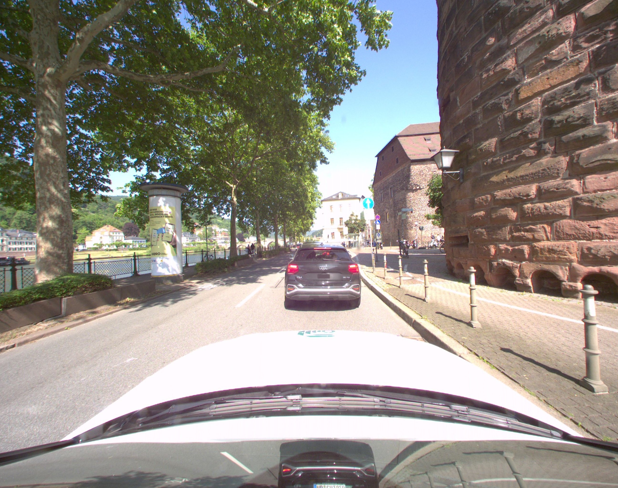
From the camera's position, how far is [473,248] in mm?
6266

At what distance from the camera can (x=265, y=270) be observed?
13.7m

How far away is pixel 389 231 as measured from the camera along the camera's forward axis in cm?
4757

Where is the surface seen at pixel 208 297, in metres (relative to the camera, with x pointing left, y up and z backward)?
(3.18, -1.66, -7.04)

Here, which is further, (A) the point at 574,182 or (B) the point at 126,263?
(B) the point at 126,263

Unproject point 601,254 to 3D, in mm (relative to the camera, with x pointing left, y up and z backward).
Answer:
(-5188, -204, -4160)

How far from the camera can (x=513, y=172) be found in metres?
5.25

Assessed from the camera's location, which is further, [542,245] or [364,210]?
[364,210]

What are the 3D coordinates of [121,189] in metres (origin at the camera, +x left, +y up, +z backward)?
(15.24, 4.13, -18.33)

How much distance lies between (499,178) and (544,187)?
93cm

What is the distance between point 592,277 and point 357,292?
461cm

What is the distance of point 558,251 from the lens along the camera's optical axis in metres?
4.63

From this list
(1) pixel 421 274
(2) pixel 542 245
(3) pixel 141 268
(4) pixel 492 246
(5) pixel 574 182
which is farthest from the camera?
(3) pixel 141 268

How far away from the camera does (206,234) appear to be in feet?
66.4

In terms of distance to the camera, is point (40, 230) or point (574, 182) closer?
point (574, 182)

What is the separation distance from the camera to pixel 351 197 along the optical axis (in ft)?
223

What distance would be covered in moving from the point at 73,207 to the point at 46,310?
9.42ft

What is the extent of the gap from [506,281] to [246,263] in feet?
55.7

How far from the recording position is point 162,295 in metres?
7.97

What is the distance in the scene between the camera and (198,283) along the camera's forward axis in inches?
414

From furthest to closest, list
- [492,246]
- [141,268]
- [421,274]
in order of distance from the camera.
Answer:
[141,268]
[421,274]
[492,246]

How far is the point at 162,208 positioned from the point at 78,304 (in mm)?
5306

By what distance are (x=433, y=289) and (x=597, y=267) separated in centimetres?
283
